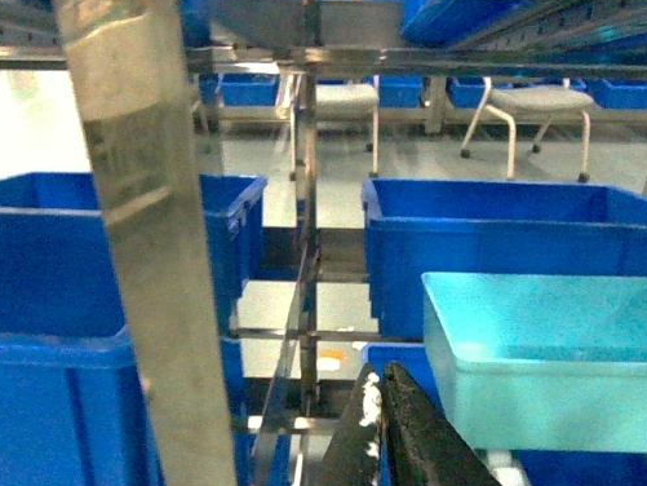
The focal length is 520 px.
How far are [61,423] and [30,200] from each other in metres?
0.772

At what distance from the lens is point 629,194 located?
3.025ft

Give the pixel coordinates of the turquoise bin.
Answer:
(580,357)

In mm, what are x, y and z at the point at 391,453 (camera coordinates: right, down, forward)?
(12, 37, 92)

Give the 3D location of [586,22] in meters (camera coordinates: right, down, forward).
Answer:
(0.200, -0.168, 0.400)

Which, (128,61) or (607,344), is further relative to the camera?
(607,344)

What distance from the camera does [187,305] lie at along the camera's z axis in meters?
0.205

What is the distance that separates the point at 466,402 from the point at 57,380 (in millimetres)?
339

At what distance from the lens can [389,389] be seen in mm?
98

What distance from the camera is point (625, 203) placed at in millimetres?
924

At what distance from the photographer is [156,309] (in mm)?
206

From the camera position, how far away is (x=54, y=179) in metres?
1.016

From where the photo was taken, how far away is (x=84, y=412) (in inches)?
13.72

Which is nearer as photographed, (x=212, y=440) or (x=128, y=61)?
(x=128, y=61)

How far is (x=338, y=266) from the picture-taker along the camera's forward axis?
1010 millimetres

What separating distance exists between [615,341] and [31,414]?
26.72 inches

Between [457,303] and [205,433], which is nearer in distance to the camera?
[205,433]
